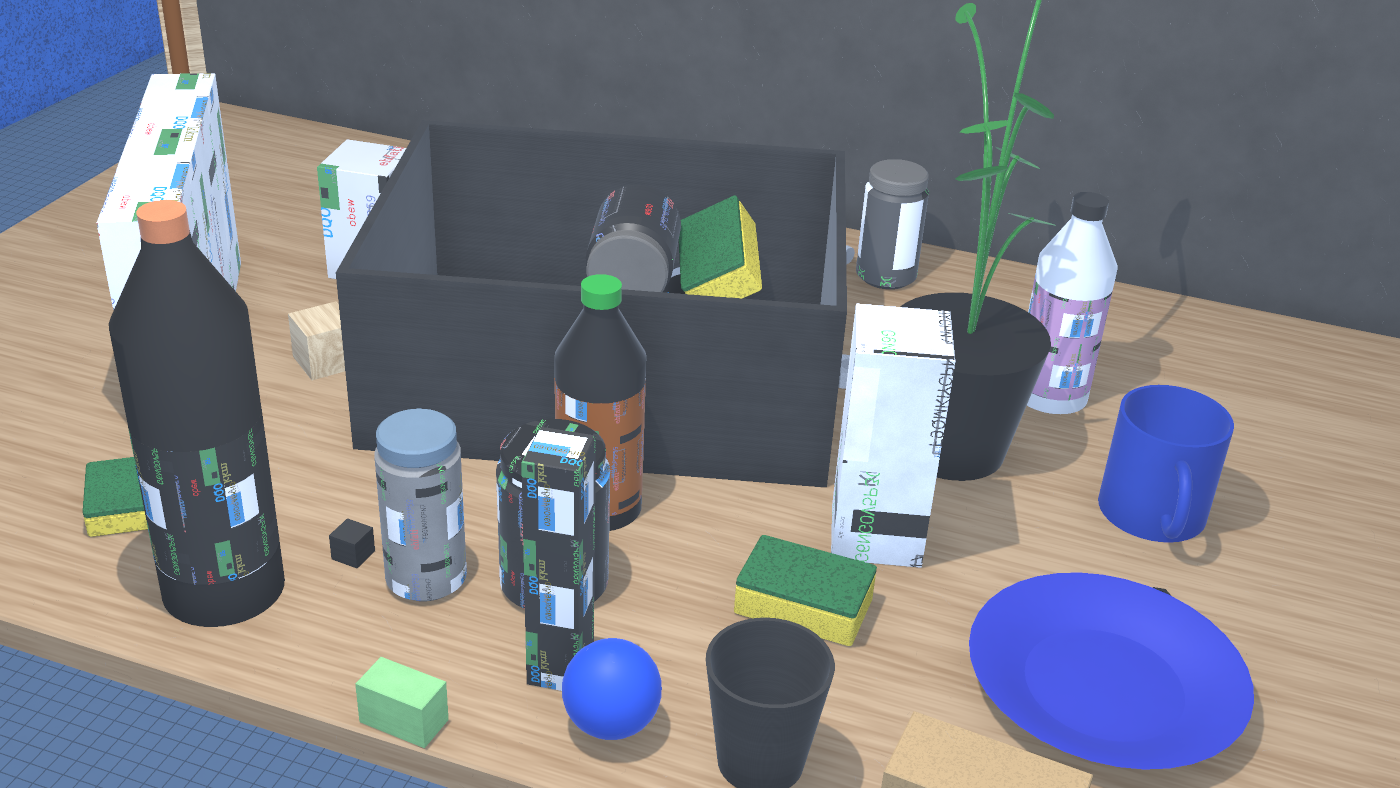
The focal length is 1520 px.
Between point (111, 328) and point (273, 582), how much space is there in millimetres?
231

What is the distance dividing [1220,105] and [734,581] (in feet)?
2.30

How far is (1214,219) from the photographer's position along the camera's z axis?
152.0 cm

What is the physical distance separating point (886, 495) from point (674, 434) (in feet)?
0.64

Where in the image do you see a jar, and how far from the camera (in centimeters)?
(892,224), 150.7 centimeters

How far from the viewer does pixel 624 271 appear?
131.8 cm

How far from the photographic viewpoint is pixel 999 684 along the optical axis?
1.06 meters

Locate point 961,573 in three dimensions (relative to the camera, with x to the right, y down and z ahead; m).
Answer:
(0.203, 0.140, 1.182)

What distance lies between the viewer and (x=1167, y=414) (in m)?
1.26

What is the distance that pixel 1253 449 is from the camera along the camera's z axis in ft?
4.41

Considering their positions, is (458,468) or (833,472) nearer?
(458,468)

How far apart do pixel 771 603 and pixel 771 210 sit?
47.5 centimetres

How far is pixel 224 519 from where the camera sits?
1046 mm

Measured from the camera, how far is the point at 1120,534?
1.23 metres

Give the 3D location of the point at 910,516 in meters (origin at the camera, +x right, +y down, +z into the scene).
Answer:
(0.160, 0.093, 1.158)

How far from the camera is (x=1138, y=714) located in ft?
3.47

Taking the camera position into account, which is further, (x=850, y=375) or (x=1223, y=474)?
(x=1223, y=474)

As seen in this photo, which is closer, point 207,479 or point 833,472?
point 207,479
